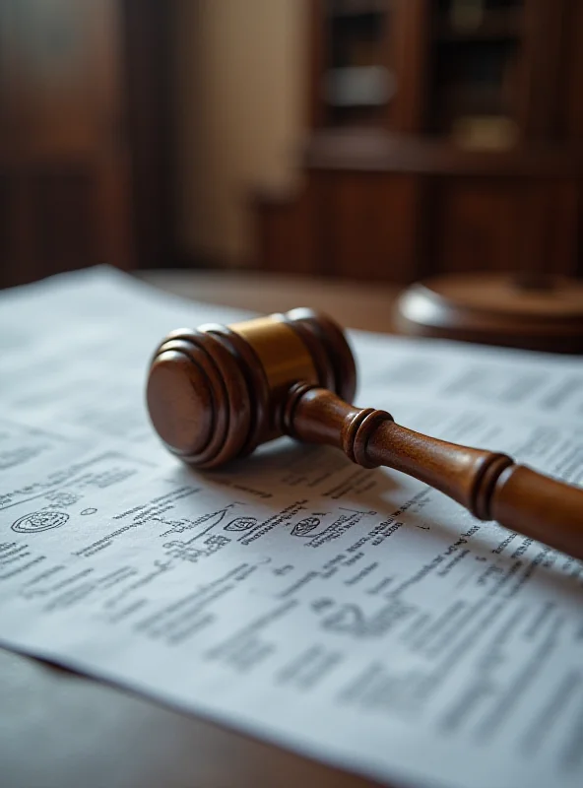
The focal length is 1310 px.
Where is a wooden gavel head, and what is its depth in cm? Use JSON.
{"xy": [241, 381], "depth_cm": 43.9}
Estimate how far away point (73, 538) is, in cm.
40.3
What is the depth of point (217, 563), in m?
0.387
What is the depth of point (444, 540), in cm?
40.3
